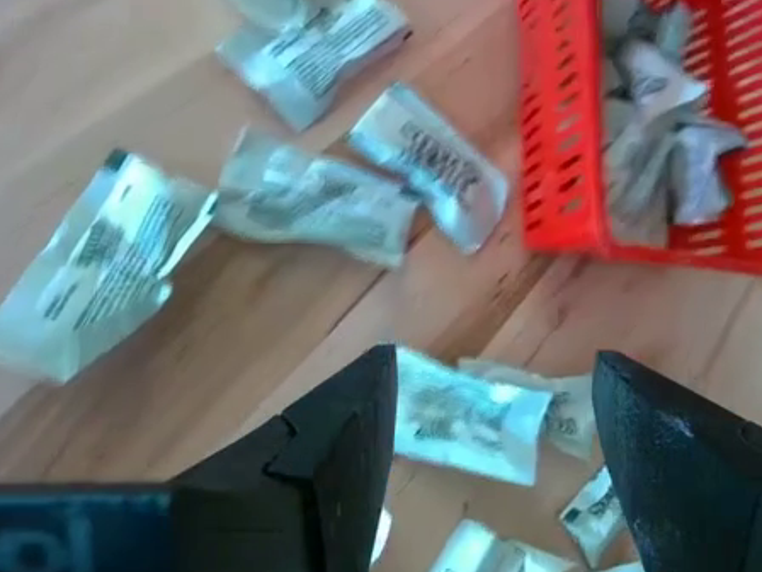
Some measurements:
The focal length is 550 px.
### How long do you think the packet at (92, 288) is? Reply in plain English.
Somewhere around 6.0 centimeters.

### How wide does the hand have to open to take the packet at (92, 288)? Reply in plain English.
3.1 centimeters

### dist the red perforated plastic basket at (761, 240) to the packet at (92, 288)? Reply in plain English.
About 23.2 centimeters.

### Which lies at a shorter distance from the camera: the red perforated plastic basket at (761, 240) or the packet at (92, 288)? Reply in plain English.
Closer: the packet

